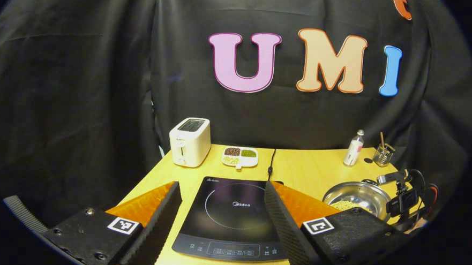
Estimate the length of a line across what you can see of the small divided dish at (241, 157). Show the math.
Real size ≈ 15.9 cm
Edge pixels: (222, 157), (258, 159)
Size in pixels = sqrt((258 - 222)^2 + (159 - 157)^2) = 36 px
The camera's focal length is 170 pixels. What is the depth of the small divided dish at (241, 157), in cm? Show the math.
Distance = focal length * real size / size in pixels = 170 * 15.9 / 36 = 75.1 cm
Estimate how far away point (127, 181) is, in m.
0.726
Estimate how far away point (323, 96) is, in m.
0.709
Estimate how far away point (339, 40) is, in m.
0.609
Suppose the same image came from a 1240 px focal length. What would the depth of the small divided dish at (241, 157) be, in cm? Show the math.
Distance = focal length * real size / size in pixels = 1240 * 15.9 / 36 = 547.7 cm
